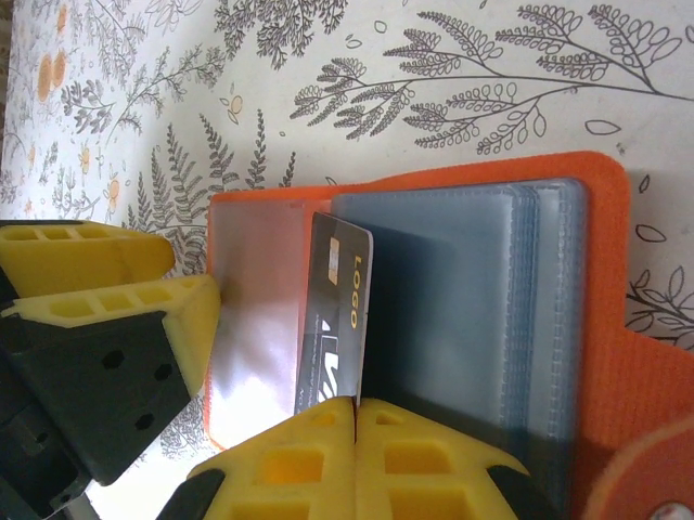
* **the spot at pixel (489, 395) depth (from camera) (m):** 0.079
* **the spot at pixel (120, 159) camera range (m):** 0.245
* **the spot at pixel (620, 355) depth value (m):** 0.074
